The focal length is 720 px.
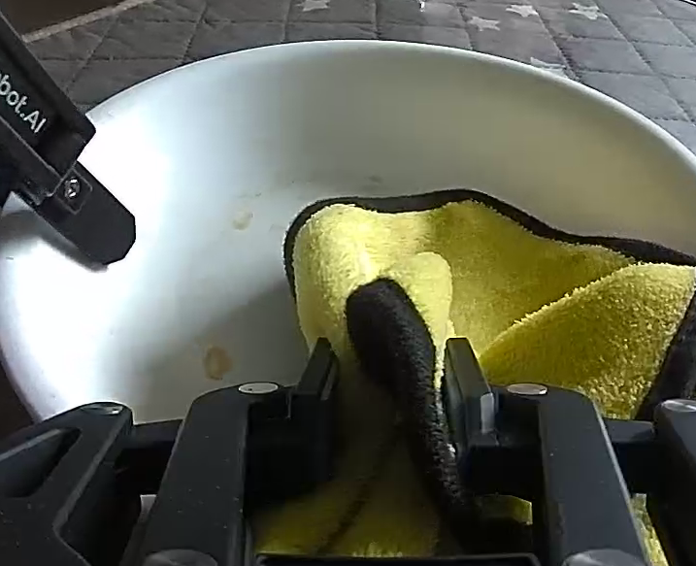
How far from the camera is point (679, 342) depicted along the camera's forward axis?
0.447 feet

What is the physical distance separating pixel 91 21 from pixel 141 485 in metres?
0.388

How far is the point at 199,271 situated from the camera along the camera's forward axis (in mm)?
235

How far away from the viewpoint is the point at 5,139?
13.1 cm

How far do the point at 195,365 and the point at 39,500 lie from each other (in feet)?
0.451

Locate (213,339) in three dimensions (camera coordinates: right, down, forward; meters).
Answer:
(-0.040, 0.017, 0.215)

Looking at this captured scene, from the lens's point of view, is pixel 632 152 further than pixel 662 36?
No

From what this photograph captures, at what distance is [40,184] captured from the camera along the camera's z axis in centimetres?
14.5

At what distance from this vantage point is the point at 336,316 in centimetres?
14.1

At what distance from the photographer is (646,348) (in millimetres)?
137

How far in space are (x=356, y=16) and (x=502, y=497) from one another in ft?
1.239

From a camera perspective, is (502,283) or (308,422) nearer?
(308,422)

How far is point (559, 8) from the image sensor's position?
1.506 ft

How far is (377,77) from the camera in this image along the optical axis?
28.3 cm

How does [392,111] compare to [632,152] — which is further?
[392,111]

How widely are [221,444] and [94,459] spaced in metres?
0.015

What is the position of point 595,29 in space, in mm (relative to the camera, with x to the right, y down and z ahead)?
(163, -164, 437)

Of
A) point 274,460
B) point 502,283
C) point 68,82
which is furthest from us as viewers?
point 68,82

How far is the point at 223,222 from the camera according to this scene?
25.2 centimetres

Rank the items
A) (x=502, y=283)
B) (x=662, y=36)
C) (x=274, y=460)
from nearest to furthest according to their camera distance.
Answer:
1. (x=274, y=460)
2. (x=502, y=283)
3. (x=662, y=36)

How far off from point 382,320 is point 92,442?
0.173 ft

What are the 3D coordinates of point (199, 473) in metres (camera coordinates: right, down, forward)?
(-0.016, 0.021, 0.076)

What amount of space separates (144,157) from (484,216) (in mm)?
115
